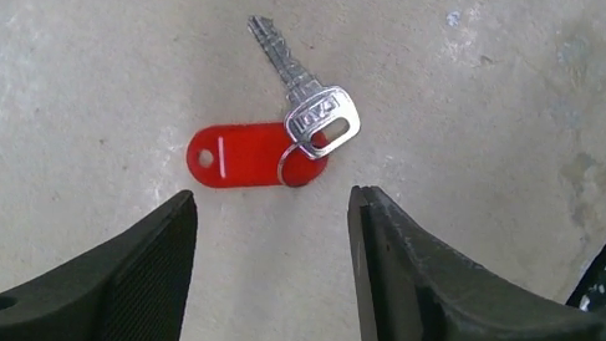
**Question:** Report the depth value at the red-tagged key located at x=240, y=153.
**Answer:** 0.183 meters

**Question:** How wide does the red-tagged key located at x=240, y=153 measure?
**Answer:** 0.021 meters

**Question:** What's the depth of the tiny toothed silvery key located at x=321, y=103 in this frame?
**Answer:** 0.185 meters

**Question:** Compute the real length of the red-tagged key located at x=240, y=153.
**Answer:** 0.040 meters

